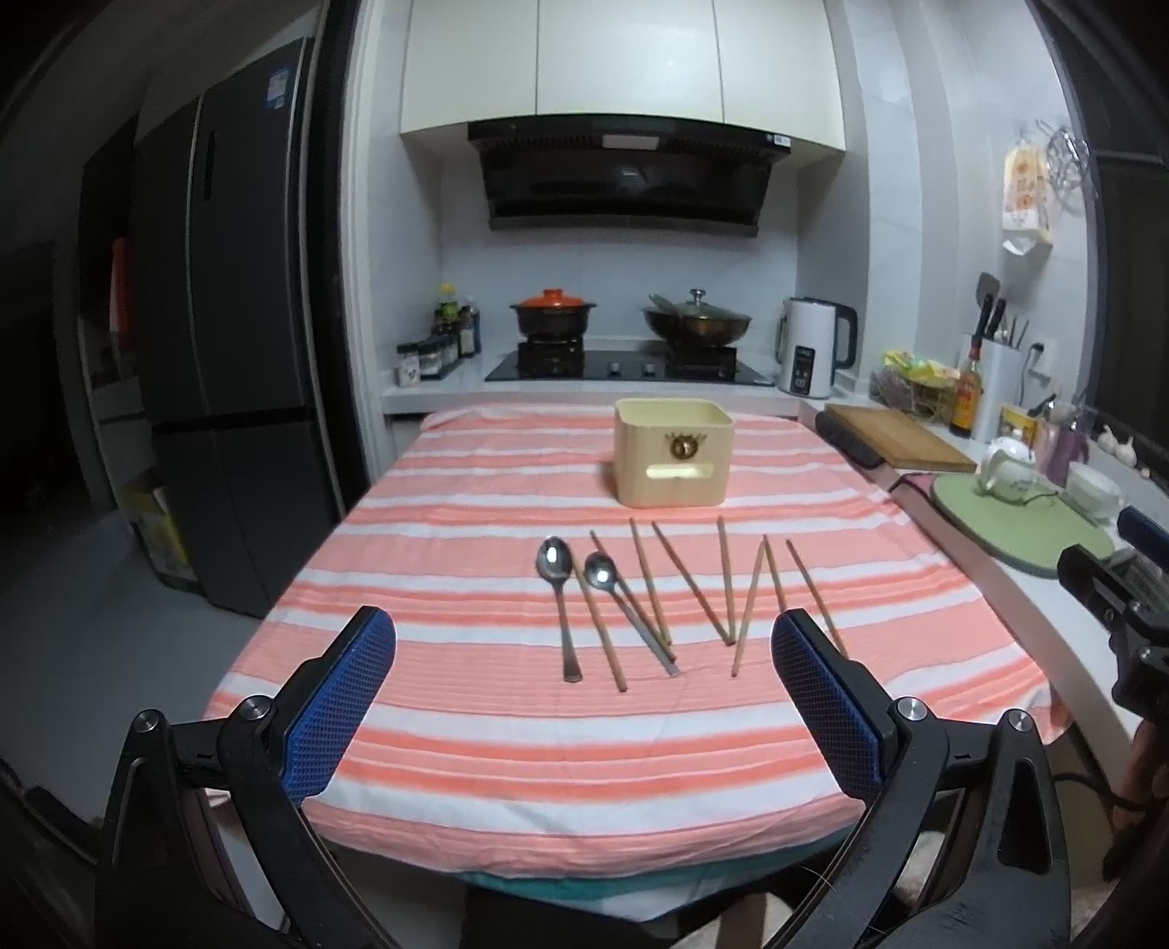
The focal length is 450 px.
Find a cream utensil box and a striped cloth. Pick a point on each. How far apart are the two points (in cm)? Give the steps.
Cream utensil box: at (671, 446), depth ≈ 60.2 cm
Striped cloth: at (481, 762), depth ≈ 28.4 cm
Offset across the image ≈ 32.5 cm
Depth offset = 60.2 - 28.4 = 31.8 cm
Total distance = √(offset across the image² + depth offset²) = √(32.5² + 31.8²) = 45.5 cm
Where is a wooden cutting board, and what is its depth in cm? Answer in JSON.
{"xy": [895, 436], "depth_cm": 70.7}
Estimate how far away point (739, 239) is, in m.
1.351
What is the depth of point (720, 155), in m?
1.038
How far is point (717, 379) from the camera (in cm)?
113.0
